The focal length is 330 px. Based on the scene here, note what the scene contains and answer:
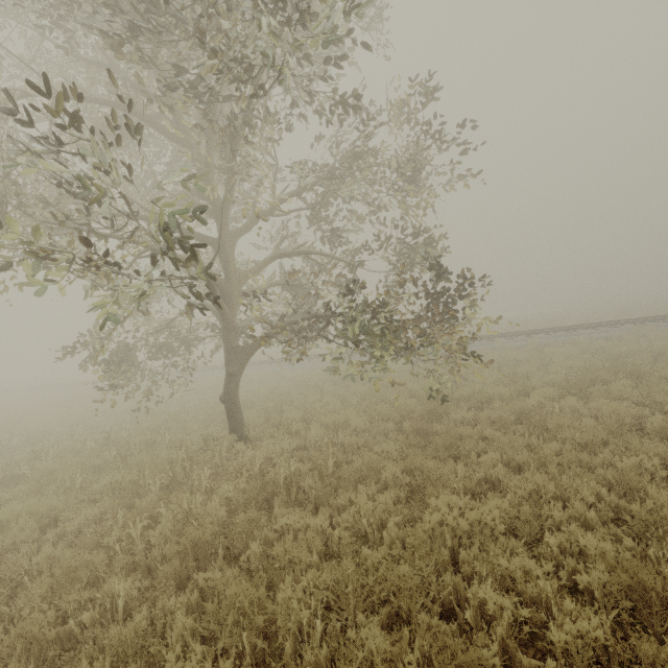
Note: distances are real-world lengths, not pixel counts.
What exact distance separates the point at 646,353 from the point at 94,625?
57.1ft

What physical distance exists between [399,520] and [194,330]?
401 inches

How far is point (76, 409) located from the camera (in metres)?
18.5

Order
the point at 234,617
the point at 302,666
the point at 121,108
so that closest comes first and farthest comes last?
the point at 302,666 → the point at 234,617 → the point at 121,108

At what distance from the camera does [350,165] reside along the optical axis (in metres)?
9.25

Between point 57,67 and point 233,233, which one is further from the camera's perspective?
point 57,67

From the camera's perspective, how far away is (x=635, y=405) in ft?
26.6

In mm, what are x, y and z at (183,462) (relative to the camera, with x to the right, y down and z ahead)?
(-3441, 2941, 7621)

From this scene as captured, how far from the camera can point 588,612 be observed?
298 cm

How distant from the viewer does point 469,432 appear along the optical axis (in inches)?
286

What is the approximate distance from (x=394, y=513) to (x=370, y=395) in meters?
7.04

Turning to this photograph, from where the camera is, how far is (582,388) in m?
8.97

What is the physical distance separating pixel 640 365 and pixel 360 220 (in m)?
9.28

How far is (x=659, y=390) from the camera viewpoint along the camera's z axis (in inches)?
304

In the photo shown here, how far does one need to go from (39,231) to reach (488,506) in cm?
677

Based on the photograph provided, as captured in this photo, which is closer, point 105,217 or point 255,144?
point 105,217

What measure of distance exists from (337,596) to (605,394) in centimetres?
945

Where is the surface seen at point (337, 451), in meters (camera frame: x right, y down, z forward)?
(0.08, 2.64, 7.50)

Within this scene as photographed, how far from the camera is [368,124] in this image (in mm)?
7598

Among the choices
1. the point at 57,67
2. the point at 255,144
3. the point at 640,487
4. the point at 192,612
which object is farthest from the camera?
the point at 57,67

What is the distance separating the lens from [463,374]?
1330 centimetres

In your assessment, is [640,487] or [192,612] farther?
[640,487]
